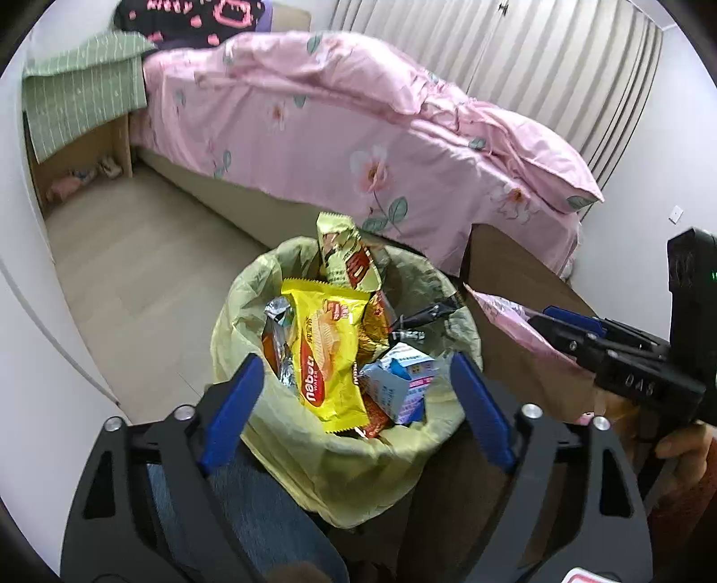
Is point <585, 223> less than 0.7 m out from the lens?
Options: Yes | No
No

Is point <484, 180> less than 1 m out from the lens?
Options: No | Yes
Yes

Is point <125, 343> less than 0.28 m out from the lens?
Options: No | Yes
No

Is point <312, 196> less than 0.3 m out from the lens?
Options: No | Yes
No

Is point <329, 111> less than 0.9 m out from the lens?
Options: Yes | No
Yes

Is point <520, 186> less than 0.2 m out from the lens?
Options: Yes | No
No

